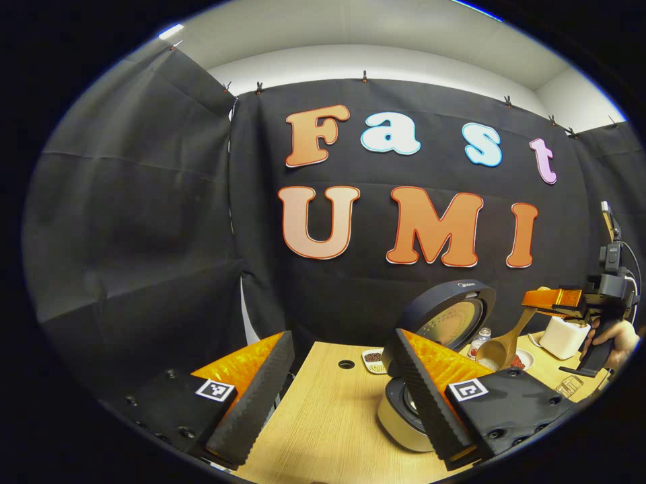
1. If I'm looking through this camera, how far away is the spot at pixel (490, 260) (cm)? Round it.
62 cm.
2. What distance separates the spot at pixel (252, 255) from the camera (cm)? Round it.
89 cm.
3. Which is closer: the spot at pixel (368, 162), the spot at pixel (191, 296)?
The spot at pixel (191, 296).
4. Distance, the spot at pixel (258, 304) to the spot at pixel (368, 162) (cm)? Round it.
81 cm.
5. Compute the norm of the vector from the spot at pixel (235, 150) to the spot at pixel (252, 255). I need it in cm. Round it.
54 cm.
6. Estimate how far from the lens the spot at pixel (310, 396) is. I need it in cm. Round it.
45 cm.
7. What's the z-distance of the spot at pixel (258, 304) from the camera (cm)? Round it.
91 cm.
